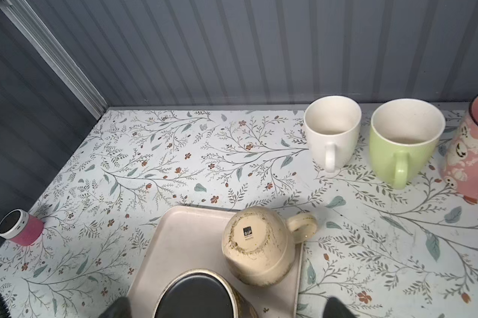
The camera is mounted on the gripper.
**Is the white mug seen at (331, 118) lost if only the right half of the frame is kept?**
no

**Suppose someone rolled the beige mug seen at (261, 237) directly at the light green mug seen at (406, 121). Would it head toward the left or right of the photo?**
right

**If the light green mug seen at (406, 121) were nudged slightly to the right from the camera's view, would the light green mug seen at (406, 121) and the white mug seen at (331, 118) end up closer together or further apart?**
further apart

